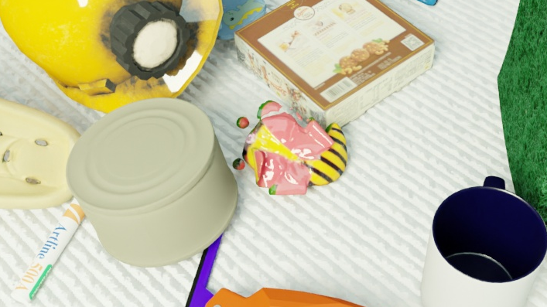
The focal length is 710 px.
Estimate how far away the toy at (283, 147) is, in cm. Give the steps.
Edge pixels: (246, 138), (343, 172)
True size ≈ 9.2 cm
Apparent size = √((343 − 246)² + (172 − 138)²) = 103 px
Distance from the camera = focal length × true size ÷ apparent size = 710 × 9.2 ÷ 103 = 63.4 cm
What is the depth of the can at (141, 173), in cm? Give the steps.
Edge pixels: (116, 109), (191, 256)
True size ≈ 13.9 cm
Apparent size = √((191 − 116)² + (256 − 109)²) = 165 px
Distance from the camera = focal length × true size ÷ apparent size = 710 × 13.9 ÷ 165 = 59.8 cm
